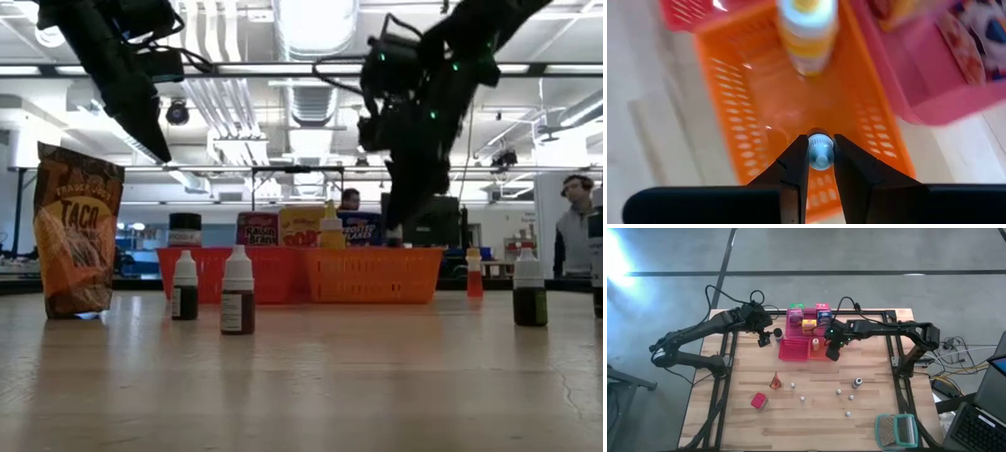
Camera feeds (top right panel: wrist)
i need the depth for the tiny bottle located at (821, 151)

roughly 3.8 inches

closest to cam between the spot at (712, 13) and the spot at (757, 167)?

the spot at (757, 167)

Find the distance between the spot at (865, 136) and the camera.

roughly 7.1 inches

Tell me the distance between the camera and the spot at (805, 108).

roughly 7.6 inches

